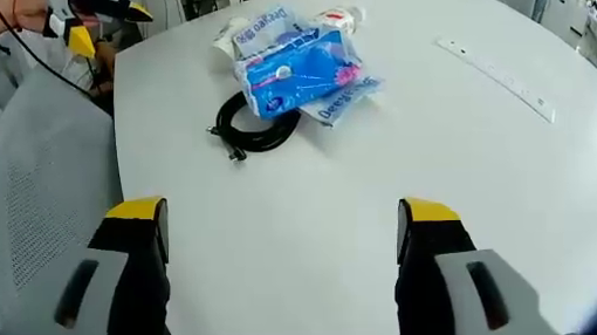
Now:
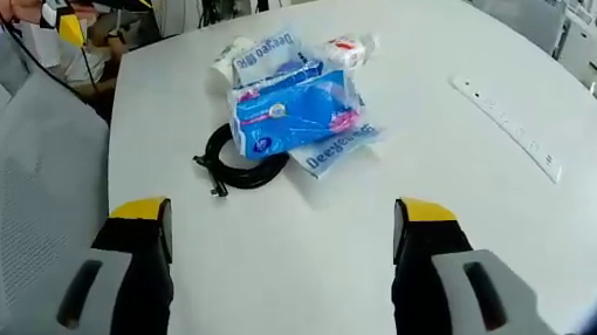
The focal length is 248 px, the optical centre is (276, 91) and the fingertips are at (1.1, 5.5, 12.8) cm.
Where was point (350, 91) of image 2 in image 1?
[348, 50]
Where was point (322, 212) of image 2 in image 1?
[336, 160]
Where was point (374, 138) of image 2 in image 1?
[374, 89]
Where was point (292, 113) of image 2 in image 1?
[297, 72]
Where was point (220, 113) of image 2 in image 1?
[226, 87]
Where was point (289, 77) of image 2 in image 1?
[289, 45]
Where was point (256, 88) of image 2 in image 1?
[260, 57]
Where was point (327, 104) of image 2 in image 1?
[328, 62]
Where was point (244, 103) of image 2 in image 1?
[252, 67]
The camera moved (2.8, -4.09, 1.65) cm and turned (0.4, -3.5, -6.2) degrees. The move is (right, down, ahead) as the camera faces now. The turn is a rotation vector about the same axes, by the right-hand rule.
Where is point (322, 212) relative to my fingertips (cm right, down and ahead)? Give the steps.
In image 1: (336, 160)
Lens distortion: too large to triangulate
Depth ≈ 23.4 cm
Right of the camera ≈ 4.8 cm
Down from the camera ≈ 12.7 cm
From the fingertips = (right, down, depth) − fingertips = (4.8, 12.7, 23.4) − (1.1, 5.5, 12.8) = (3.7, 7.2, 10.6) cm
Is that point where the fingertips would close? no
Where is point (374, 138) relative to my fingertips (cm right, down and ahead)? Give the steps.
In image 1: (374, 89)
Lens distortion: too large to triangulate
Depth ≈ 25.6 cm
Right of the camera ≈ 10.7 cm
Down from the camera ≈ 5.3 cm
From the fingertips = (right, down, depth) − fingertips = (10.7, 5.3, 25.6) − (1.1, 5.5, 12.8) = (9.6, -0.2, 12.8) cm
Is that point where the fingertips would close? no
